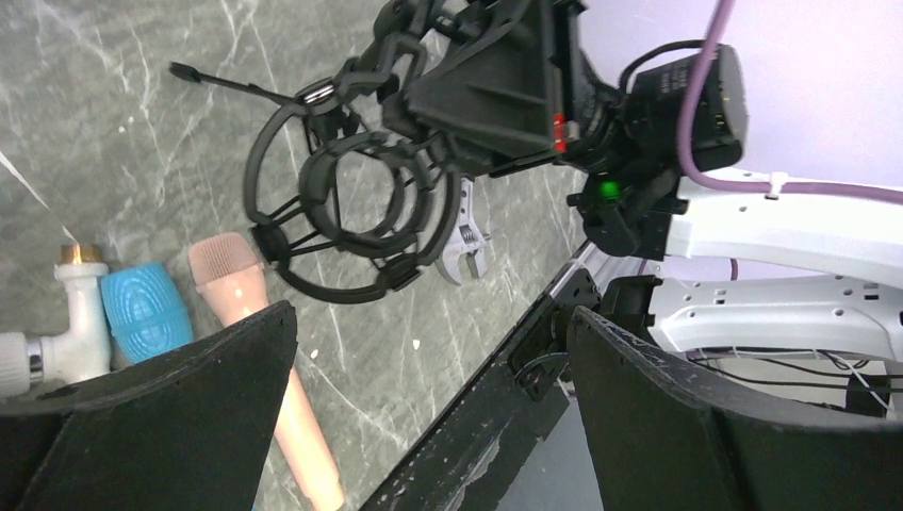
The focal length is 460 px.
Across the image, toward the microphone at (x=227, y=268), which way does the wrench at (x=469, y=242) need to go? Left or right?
left
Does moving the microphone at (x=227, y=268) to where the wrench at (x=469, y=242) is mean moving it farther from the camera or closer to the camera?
farther
